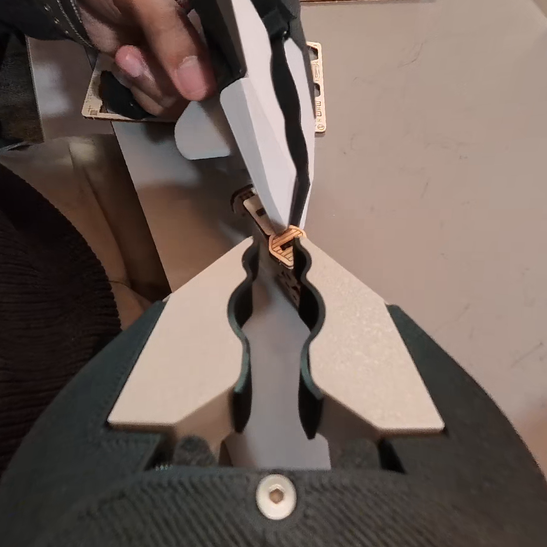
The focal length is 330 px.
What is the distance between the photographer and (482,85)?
0.861ft

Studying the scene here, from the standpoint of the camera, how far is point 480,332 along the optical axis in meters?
0.191

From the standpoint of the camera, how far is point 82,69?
25.86 inches

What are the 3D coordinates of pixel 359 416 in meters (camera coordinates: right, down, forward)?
(0.017, 0.028, 0.065)

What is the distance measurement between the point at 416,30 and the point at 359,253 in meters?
0.223

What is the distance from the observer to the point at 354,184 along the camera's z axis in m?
0.221

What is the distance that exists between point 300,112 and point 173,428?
0.152 metres

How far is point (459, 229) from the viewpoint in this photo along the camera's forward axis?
21.4cm

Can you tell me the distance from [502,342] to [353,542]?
188 mm

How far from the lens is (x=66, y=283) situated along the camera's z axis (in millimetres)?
213

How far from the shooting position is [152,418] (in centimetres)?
6.6

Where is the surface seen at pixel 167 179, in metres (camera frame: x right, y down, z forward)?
(-0.067, -0.060, 0.212)

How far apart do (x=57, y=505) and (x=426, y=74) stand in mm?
327

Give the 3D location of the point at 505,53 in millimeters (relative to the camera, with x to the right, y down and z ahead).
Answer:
(200, -189, 278)

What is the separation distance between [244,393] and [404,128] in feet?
0.779

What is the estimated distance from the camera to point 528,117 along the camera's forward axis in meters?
0.253

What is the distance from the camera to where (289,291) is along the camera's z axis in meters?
0.179
